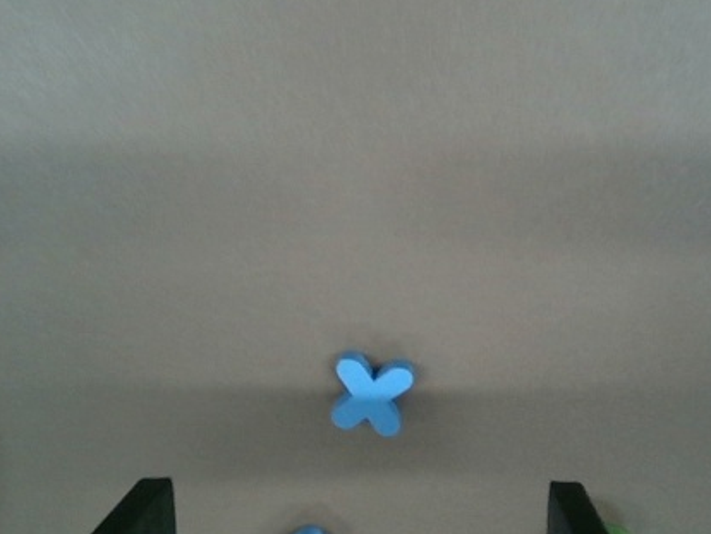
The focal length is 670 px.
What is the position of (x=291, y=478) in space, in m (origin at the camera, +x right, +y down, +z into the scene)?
(-0.022, 0.072, 0.229)

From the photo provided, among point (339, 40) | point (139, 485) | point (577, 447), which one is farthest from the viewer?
point (577, 447)

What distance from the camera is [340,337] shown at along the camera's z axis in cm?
21.6

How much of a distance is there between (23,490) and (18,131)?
0.402 feet

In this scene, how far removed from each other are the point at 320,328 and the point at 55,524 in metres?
0.12

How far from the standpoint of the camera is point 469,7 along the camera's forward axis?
0.19 meters

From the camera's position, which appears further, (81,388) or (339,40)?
(81,388)

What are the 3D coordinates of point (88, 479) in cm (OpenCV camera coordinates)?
(-9.1, 7.3, 23.4)

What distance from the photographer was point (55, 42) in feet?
0.66

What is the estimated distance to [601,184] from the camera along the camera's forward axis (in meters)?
0.20

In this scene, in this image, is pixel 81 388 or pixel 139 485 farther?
pixel 81 388

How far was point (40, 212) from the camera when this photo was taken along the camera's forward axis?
0.21 meters

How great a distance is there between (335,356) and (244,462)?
5.0cm

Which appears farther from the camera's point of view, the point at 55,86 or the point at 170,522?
the point at 55,86

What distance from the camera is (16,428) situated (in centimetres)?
23.1

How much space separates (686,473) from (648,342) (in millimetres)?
50

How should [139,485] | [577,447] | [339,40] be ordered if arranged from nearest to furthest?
[139,485] → [339,40] → [577,447]

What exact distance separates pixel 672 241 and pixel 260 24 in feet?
0.46

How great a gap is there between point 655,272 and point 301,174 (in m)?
0.12

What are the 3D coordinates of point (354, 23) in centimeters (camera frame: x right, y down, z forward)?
(0.0, -7.1, 19.4)

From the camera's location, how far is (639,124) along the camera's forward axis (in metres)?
0.19

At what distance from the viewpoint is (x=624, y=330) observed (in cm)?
20.9

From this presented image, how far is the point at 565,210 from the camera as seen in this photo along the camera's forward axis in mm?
202
